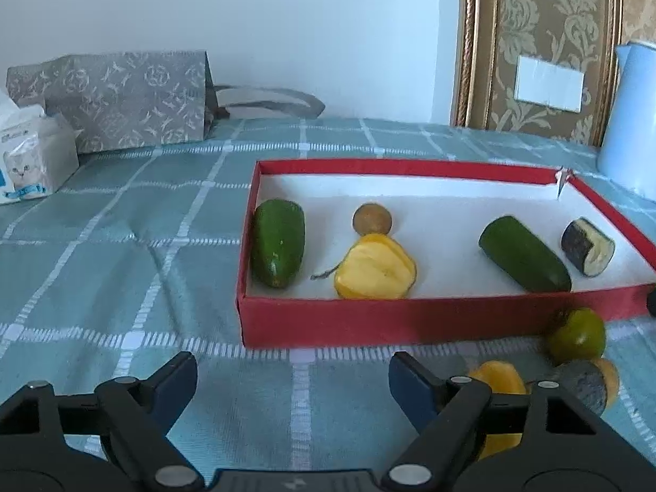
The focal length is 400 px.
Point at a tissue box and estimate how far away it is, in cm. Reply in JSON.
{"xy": [10, 167], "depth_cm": 33.3}
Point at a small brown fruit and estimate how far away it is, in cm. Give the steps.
Position in the image: (371, 219)
Edges: (352, 220), (392, 217)
Span in the image = √((392 - 352)² + (220 - 217)²) = 40 px
Physical span ≈ 2.8 cm
Distance = focal length · physical span / span in the image = 400 · 2.8 / 40 = 28.0 cm
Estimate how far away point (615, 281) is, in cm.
24.0
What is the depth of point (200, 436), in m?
0.15
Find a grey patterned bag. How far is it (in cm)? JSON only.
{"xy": [111, 100], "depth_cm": 44.0}
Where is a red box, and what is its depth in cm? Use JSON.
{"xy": [432, 319], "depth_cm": 19.0}
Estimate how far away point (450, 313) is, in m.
0.19
